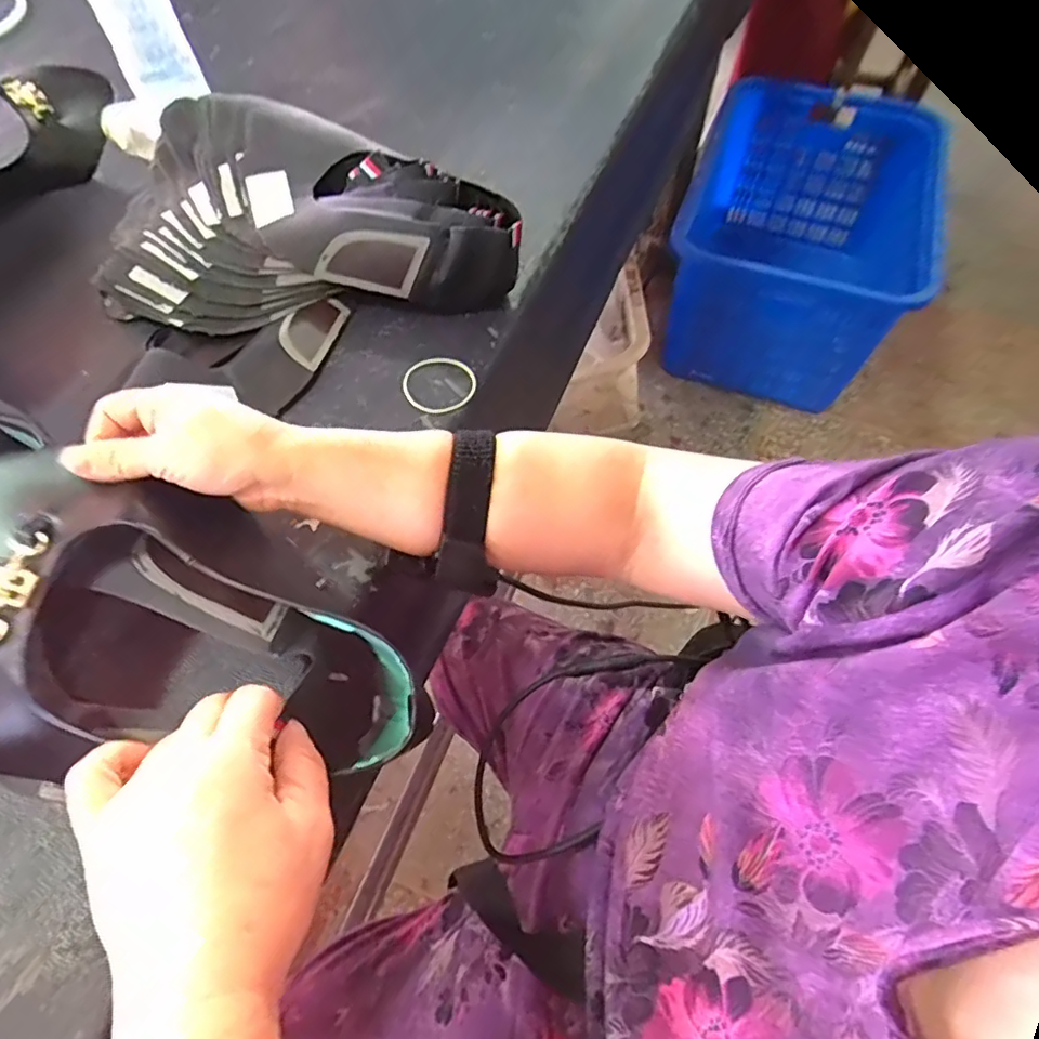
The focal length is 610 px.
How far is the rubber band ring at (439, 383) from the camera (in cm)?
43.2
